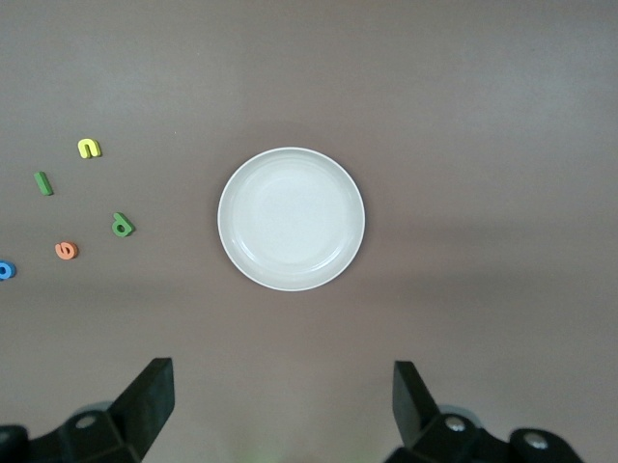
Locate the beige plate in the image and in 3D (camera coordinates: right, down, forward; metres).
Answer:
[292,219], at (-0.027, -0.019, 0.524)

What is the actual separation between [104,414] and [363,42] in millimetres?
488

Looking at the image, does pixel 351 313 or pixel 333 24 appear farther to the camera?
pixel 351 313

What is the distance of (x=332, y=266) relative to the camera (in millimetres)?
530

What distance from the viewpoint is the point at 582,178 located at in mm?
517

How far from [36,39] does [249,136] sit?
0.960ft

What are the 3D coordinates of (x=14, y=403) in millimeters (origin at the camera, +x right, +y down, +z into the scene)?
(-477, 275, 597)

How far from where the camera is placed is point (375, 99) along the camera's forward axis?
0.491 meters

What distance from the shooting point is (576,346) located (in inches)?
22.69

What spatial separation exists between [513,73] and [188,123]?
432 millimetres

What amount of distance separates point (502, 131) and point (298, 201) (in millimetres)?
291

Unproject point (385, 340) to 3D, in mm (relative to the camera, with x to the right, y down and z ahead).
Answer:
(114, 166, 573)

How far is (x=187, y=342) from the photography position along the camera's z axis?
573 mm

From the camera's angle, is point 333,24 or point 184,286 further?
point 184,286

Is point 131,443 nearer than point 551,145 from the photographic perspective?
Yes

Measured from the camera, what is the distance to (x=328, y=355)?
579 millimetres

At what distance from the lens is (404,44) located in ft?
1.558

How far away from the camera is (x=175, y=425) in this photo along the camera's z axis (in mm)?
609
